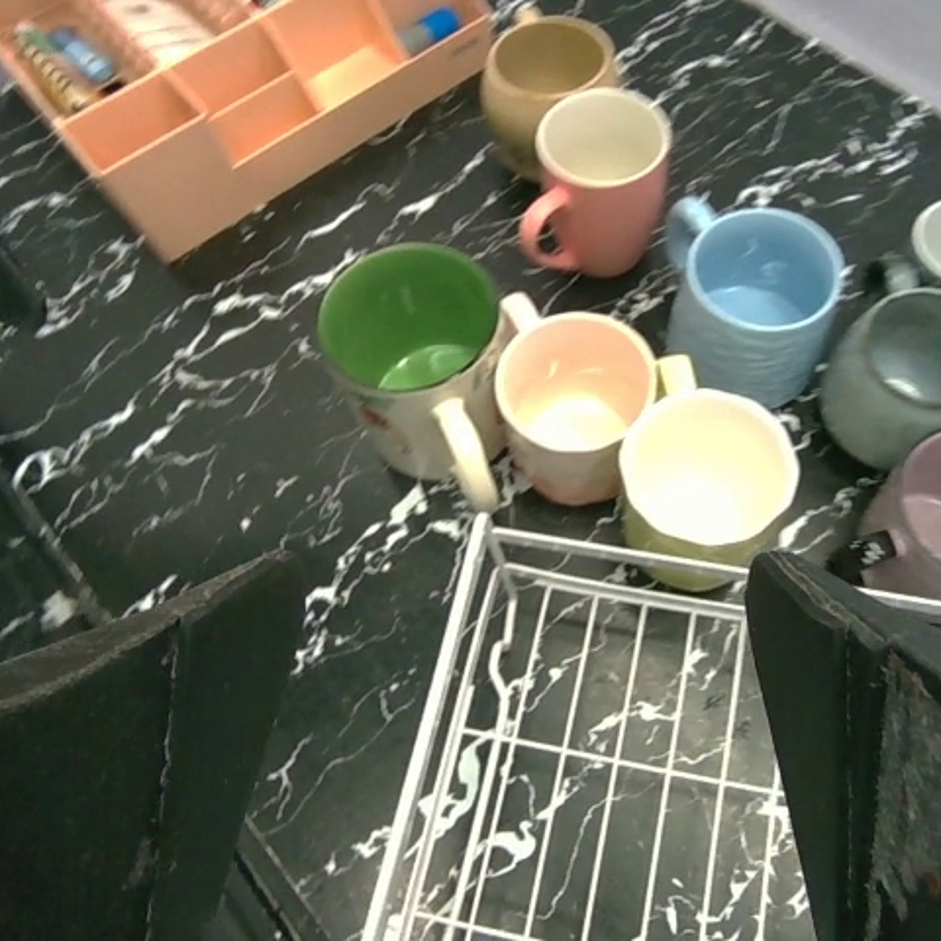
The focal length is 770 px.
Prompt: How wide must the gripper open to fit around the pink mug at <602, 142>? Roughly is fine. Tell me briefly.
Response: My estimate is 0.08 meters.

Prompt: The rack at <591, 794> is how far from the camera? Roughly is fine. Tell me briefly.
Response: Looks like 0.41 meters.

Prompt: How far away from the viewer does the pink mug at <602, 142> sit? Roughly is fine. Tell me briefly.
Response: Depth: 0.50 meters.

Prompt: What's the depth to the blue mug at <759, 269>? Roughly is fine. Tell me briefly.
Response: 0.49 meters, roughly.

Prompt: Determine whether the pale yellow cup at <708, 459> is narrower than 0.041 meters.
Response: no

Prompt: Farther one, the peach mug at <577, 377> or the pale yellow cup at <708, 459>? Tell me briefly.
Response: the peach mug

